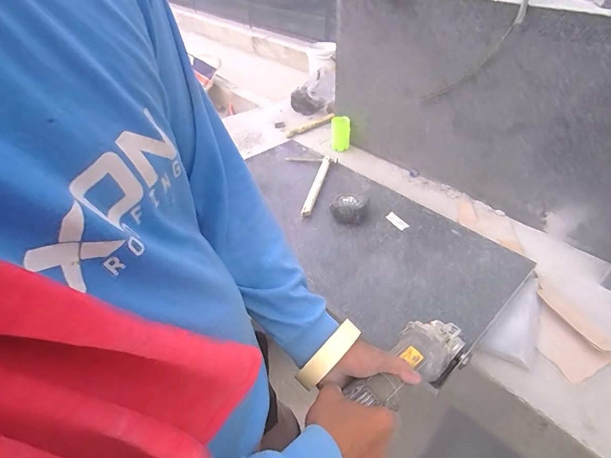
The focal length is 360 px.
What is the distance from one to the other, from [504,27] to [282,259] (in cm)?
64.1

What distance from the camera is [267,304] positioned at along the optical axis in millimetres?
407

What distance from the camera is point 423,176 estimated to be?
99.4 centimetres

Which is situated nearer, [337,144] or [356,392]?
[356,392]

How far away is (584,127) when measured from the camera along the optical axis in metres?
0.652

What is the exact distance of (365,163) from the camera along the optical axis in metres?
1.116

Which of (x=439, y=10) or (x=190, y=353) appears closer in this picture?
(x=190, y=353)

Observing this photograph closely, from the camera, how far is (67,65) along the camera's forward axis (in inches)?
7.34

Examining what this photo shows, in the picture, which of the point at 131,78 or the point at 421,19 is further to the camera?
the point at 421,19

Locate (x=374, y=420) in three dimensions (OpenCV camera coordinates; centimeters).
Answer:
(7.1, 19.5, 36.5)

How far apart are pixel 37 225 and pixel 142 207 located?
2.55 inches

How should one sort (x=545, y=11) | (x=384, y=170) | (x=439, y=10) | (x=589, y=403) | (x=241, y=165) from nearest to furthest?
(x=241, y=165)
(x=589, y=403)
(x=545, y=11)
(x=439, y=10)
(x=384, y=170)

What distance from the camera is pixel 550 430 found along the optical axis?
1.682 ft

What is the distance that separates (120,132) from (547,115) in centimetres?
77.8

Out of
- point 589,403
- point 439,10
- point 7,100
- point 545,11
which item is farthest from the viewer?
point 439,10

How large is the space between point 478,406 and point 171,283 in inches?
24.34

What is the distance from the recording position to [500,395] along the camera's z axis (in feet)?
1.842

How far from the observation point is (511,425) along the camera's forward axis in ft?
1.893

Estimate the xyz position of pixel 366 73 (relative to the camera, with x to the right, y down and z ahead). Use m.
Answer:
(0.178, -0.443, 1.019)

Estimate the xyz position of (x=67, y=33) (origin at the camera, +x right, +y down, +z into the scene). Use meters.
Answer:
(-0.114, -0.095, 0.187)

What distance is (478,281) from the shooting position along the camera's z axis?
65.5 centimetres

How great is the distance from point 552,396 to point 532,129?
1.711 ft

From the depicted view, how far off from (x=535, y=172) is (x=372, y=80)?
500 millimetres
